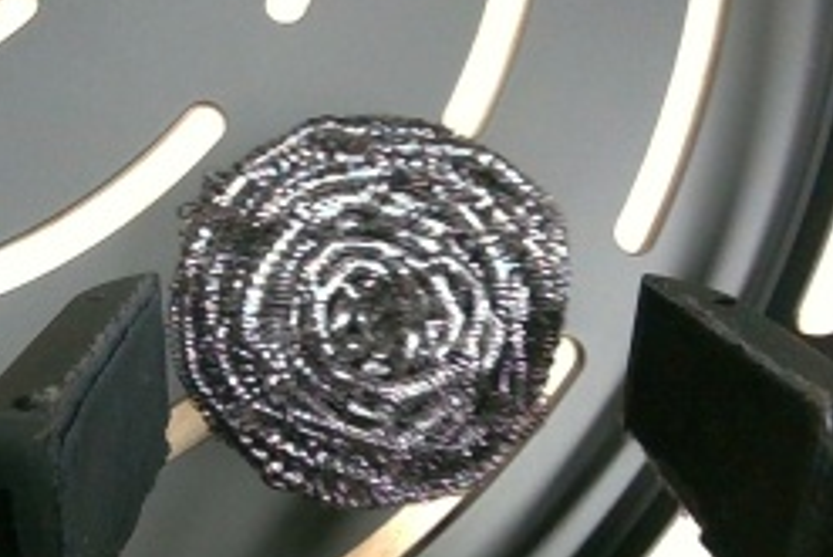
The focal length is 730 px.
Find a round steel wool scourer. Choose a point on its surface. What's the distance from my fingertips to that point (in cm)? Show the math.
Where the fingertips would meet: at (396, 325), depth ≈ 11.4 cm
Round steel wool scourer: at (372, 285), depth ≈ 9.9 cm
Forward = object depth - fingertip depth = 9.9 - 11.4 = -1.5 cm
Right of the fingertips ≈ -0.4 cm
Down from the fingertips ≈ -0.6 cm
Total distance = sqrt(forward^2 + right^2 + down^2) = sqrt((-1.5)^2 + (-0.4)^2 + (-0.6)^2) = 1.7 cm
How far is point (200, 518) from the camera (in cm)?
13.4
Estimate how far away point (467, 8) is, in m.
0.145
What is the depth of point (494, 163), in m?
0.102
